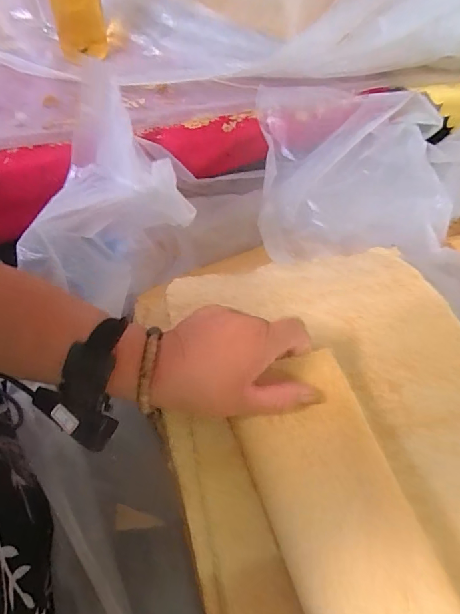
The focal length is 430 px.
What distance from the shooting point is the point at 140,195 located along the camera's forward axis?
396 millimetres

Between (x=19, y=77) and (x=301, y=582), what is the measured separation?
0.739 m

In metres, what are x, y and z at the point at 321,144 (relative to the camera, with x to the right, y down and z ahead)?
(0.120, -0.225, 0.631)

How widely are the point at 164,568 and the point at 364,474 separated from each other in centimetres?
23.3

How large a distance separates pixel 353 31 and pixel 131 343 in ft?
1.868

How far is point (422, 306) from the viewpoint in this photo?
1.473 feet

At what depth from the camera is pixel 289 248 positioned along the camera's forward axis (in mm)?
579

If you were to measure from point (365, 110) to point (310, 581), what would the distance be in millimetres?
577

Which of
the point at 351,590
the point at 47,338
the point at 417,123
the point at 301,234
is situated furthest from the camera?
the point at 417,123

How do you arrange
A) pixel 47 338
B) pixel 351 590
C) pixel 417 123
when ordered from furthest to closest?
1. pixel 417 123
2. pixel 47 338
3. pixel 351 590

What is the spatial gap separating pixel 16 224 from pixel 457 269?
57.7cm

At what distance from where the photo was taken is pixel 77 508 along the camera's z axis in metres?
0.371

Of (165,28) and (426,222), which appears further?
(165,28)

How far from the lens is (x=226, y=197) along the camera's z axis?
2.190 ft

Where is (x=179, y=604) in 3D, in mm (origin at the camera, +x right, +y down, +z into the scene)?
(-50, 284, 393)

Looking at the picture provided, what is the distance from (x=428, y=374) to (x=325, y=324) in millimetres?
96

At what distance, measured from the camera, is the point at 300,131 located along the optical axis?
651 mm

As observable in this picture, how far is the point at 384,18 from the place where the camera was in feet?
2.063

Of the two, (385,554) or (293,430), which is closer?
(385,554)

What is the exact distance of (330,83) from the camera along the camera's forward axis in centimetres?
66.7

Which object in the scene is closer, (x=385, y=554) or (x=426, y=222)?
(x=385, y=554)

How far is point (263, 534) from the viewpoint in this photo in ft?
1.055

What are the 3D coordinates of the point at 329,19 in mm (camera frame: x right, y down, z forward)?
(129, -394, 631)
